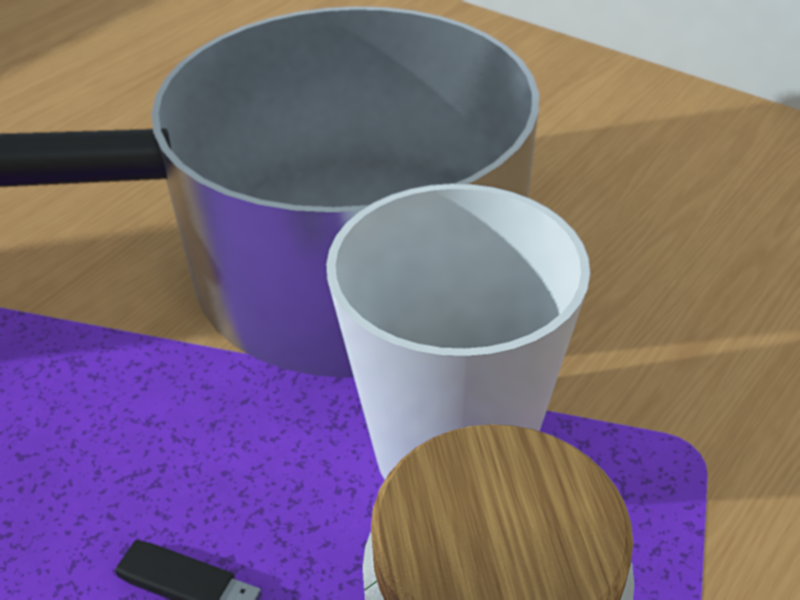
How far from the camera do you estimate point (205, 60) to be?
467 mm

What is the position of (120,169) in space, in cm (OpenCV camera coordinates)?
(-11.6, -5.4, 40.5)

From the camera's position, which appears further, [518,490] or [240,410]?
[240,410]

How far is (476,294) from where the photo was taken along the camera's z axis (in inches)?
15.32

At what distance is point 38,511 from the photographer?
1.263ft

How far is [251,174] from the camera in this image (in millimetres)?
526

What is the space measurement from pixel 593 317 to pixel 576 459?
22.2 centimetres

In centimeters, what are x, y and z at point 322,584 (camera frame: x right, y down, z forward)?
(-2.9, 10.5, 35.9)

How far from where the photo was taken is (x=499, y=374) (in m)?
0.311

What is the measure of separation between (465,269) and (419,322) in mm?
30

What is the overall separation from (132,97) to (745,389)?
409 millimetres

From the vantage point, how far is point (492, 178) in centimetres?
38.9

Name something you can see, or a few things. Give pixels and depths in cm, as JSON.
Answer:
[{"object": "pot", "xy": [303, 145], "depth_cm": 53.6}]

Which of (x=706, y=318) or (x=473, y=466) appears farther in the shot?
(x=706, y=318)

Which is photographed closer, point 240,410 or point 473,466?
point 473,466

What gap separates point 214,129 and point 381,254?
16.4 cm

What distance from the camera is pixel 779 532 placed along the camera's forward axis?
1.218 feet

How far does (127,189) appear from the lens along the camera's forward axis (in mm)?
543
